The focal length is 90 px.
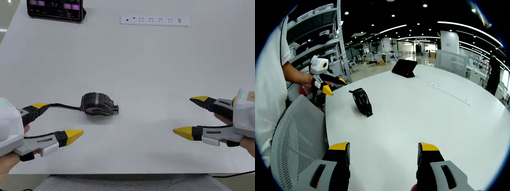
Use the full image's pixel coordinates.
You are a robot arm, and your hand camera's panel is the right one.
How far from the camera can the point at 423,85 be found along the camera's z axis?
46.1 centimetres

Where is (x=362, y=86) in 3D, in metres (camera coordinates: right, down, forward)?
(-0.130, -0.059, 0.535)

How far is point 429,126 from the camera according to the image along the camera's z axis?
0.223 meters

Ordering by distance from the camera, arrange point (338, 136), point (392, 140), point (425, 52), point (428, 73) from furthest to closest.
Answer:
1. point (425, 52)
2. point (428, 73)
3. point (338, 136)
4. point (392, 140)

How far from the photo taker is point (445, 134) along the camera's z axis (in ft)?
0.609

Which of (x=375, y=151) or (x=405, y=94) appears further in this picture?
(x=405, y=94)

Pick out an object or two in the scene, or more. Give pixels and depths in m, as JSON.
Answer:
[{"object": "tape measure", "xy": [362, 101], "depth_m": 0.291}]

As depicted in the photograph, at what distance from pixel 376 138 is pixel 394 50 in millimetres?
5907

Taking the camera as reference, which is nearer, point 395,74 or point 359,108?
point 359,108

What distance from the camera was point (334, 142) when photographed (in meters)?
0.207

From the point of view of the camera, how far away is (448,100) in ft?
1.036

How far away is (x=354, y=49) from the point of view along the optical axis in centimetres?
500.6

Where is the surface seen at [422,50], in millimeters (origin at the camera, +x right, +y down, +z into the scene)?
(2682, -3163, 4813)

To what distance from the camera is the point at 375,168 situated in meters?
0.143

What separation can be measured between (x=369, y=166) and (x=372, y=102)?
0.262m

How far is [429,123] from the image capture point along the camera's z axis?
235 mm

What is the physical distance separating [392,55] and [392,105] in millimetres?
4846

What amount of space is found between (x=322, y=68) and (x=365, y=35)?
5.698 meters
